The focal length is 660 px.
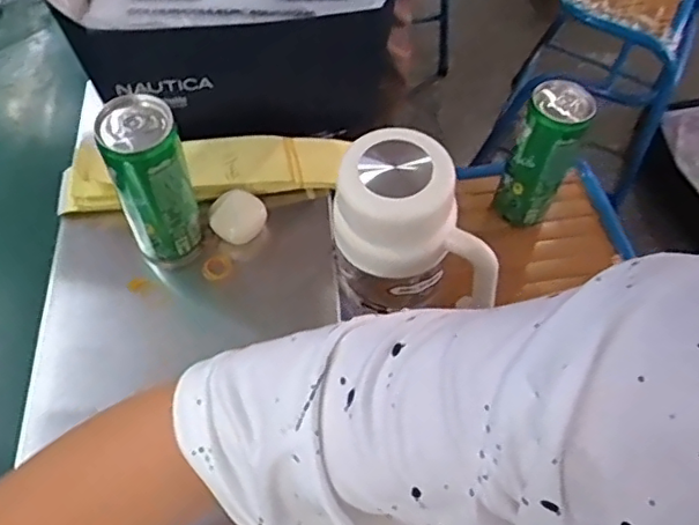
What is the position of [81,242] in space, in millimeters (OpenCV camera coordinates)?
(-233, -18, 578)

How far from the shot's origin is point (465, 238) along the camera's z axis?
1.657ft

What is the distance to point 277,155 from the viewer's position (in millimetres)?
603

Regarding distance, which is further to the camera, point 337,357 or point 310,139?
point 310,139

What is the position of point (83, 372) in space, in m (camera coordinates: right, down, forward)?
(-0.214, 0.089, 0.537)

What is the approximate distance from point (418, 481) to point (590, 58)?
1.304m

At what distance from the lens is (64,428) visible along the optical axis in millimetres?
506

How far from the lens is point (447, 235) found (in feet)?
1.661

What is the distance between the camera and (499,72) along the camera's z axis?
1.500 m

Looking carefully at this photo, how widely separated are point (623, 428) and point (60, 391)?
1.449 feet

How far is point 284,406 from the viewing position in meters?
0.289

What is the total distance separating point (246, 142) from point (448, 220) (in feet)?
0.704

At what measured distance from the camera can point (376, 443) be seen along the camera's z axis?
269 millimetres

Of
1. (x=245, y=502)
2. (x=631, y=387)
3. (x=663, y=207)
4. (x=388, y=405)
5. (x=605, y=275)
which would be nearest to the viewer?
(x=631, y=387)

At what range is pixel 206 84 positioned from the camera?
0.571 meters

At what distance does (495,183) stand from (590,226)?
0.105m

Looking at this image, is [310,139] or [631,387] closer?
[631,387]

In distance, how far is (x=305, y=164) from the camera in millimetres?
615

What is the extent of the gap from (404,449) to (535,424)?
0.188 feet

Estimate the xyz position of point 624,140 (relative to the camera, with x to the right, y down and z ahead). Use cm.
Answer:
(58.6, -26.0, 140.2)

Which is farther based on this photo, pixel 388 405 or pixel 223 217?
pixel 223 217

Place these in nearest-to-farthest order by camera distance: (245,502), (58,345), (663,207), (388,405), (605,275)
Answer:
(605,275), (388,405), (245,502), (58,345), (663,207)

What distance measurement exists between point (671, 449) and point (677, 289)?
51 mm
